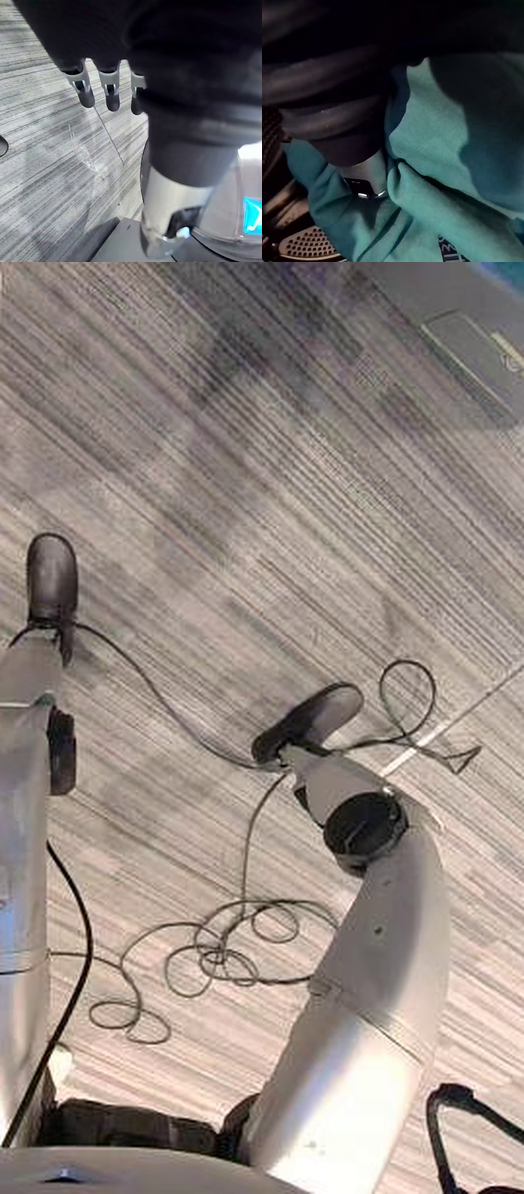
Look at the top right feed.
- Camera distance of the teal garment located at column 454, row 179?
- 2.8 in
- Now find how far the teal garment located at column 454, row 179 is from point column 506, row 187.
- 0.7 in
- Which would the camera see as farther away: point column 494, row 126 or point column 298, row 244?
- Point column 298, row 244
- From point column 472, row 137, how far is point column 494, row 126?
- 0.3 in
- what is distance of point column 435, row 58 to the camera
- 2.5 in
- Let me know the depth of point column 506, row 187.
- 2.6 in
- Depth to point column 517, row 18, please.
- 2.2 in
